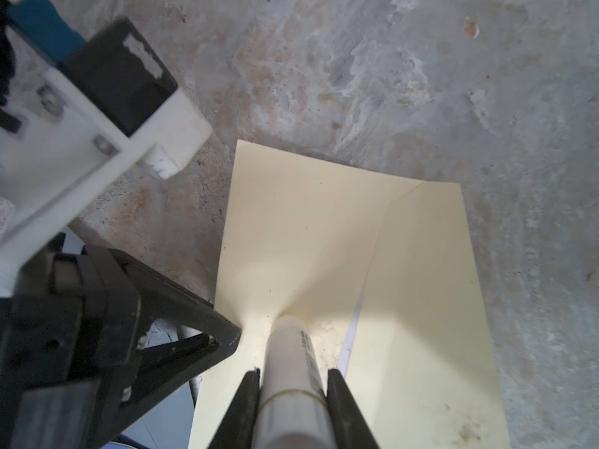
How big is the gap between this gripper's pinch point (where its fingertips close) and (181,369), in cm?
6.4

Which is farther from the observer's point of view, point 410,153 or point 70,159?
point 410,153

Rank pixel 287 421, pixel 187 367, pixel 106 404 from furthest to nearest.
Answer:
1. pixel 187 367
2. pixel 106 404
3. pixel 287 421

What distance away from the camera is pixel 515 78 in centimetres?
15.1

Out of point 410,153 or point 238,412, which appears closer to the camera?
point 238,412

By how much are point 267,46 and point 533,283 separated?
7.97 inches

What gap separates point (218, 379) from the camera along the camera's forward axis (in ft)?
0.511

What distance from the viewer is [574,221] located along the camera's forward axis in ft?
0.474

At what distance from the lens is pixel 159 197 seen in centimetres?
16.6

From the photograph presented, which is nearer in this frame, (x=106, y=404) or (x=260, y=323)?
(x=106, y=404)

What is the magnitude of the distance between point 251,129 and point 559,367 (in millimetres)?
218

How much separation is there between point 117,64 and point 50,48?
18 mm

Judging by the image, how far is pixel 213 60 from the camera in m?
0.167

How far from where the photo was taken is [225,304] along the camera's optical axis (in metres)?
0.157

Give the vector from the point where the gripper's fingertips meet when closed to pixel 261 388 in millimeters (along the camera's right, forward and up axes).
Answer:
(-8, -4, 2)

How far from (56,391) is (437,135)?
0.631 ft

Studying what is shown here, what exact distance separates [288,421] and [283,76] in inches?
6.58

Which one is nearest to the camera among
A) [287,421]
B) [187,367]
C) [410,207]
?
[287,421]

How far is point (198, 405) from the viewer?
0.156m

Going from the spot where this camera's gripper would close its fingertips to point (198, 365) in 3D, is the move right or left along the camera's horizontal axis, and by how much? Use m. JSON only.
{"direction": "left", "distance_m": 0.048}

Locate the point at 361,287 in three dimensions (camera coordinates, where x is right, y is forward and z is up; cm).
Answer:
(3.7, 15.1, -3.6)

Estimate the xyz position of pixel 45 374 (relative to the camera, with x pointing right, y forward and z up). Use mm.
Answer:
(-65, 59, -36)

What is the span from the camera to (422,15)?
157 millimetres

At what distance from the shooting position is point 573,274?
14.3 cm

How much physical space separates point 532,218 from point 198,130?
179 mm

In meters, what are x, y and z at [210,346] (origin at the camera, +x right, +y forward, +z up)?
(-0.052, 0.139, -0.066)

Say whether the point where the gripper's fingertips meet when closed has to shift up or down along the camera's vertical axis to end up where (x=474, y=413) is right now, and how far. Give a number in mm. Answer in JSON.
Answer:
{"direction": "down", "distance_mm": 23}
